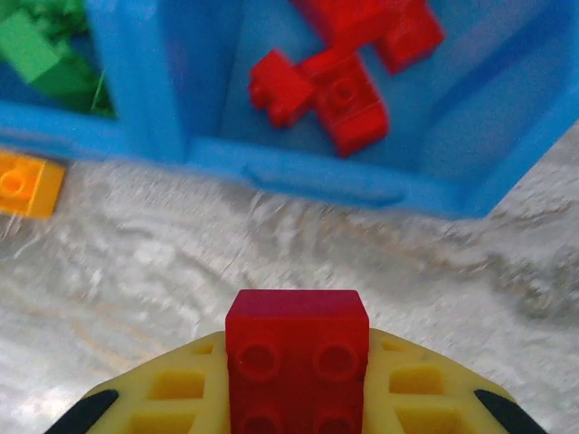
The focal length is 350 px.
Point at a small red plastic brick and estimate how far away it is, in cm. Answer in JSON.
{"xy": [296, 344], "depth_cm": 7.3}
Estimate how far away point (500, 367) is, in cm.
21.2
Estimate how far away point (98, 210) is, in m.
0.212
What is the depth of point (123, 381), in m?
0.067
